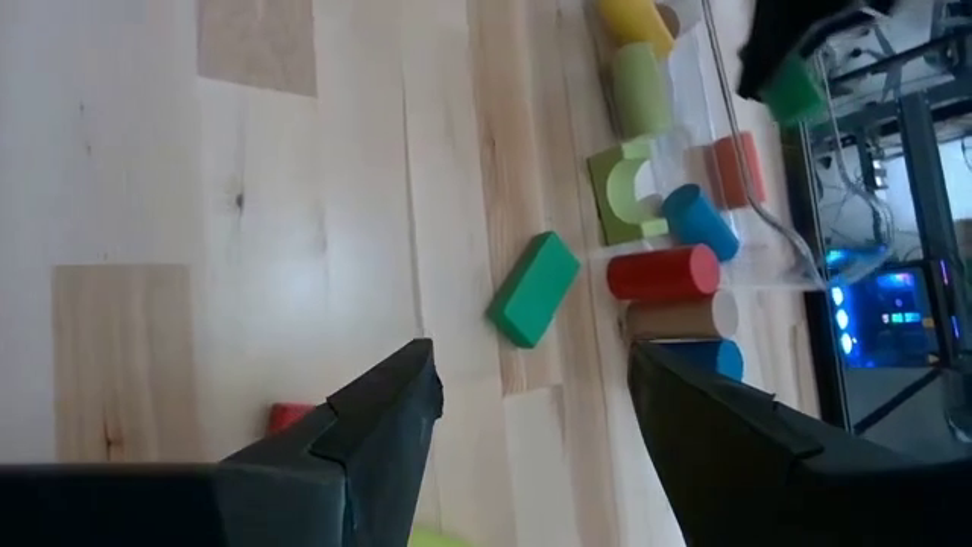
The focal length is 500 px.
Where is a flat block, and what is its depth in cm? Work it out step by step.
Position in the image: (533, 286)
Edges: (510, 272), (558, 304)
Span in pixels = √((558 − 510)² + (304 − 272)²) = 58 px
Actual span ≈ 3.2 cm
Distance = focal length × actual span / span in pixels = 500 × 3.2 / 58 = 27.6 cm
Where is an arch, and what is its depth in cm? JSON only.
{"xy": [628, 189], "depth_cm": 32.4}
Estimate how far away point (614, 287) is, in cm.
31.9
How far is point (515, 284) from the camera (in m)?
0.26
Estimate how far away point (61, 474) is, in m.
0.04
